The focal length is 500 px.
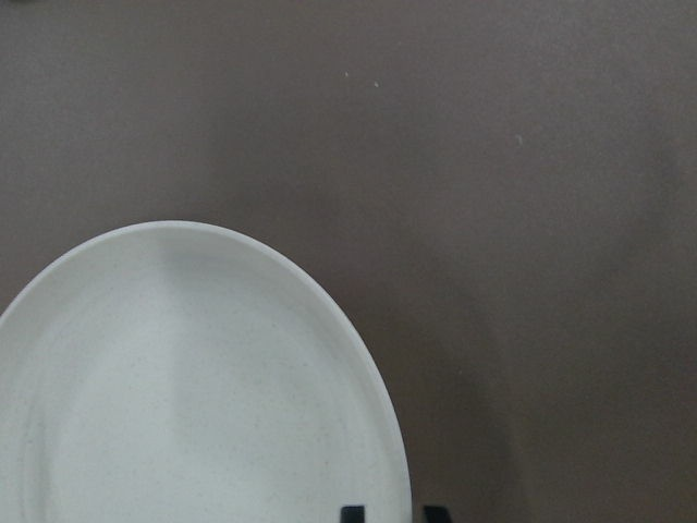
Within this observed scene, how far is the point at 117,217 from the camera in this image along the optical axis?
0.240 m

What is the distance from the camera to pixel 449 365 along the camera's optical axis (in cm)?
18.6

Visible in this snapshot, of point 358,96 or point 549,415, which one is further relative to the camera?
point 358,96

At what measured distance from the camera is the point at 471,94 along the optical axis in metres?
0.200

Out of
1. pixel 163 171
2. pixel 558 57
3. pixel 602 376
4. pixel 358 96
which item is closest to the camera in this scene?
pixel 602 376

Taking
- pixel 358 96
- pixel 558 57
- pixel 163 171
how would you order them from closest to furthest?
1. pixel 558 57
2. pixel 358 96
3. pixel 163 171

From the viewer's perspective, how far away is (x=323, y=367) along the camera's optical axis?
0.191 metres

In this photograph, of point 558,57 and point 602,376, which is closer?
point 602,376

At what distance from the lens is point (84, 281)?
0.718 ft

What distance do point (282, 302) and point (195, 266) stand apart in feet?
0.139

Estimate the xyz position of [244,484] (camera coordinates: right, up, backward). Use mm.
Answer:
(-41, -88, -197)

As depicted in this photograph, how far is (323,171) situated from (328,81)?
4.1 centimetres

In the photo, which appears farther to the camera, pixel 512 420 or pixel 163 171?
pixel 163 171

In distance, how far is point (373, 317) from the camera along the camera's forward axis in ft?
0.645

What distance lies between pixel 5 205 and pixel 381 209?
20.2 cm

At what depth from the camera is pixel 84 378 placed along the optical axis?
0.226 meters

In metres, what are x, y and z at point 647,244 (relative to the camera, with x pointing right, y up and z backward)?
(0.103, 0.005, -0.173)

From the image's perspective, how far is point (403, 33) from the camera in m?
0.213

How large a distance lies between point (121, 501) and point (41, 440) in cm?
4.9

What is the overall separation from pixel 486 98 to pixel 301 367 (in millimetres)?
128

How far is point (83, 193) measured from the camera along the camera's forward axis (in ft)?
0.817

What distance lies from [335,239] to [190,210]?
0.072 m

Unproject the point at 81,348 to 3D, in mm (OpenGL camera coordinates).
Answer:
(-121, -40, -226)
